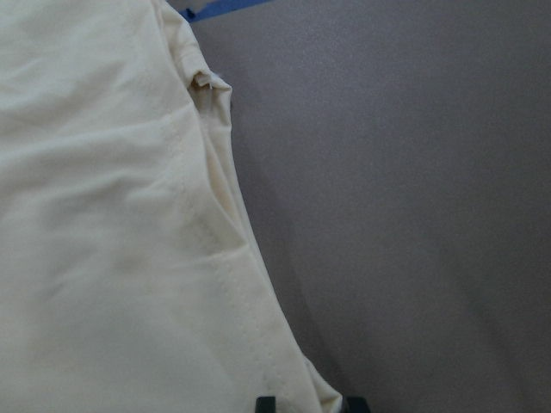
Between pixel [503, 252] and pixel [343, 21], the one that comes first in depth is pixel [503, 252].
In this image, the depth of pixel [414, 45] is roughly 8.1 inches.
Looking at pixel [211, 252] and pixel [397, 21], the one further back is pixel [397, 21].
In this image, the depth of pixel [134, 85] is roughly 7.8 inches.
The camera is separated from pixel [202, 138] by 7.2 inches.
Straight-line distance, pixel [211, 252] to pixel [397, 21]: 6.1 inches.
